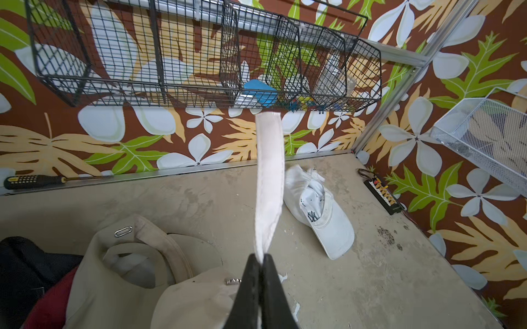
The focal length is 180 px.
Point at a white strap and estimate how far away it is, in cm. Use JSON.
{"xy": [269, 135], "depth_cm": 10.4}
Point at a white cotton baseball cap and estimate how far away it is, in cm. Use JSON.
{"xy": [313, 207], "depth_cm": 57.2}
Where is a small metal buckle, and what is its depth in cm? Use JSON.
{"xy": [127, 230], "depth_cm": 30.4}
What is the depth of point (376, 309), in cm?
43.1
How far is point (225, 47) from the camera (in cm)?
38.9
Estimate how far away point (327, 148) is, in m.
0.832
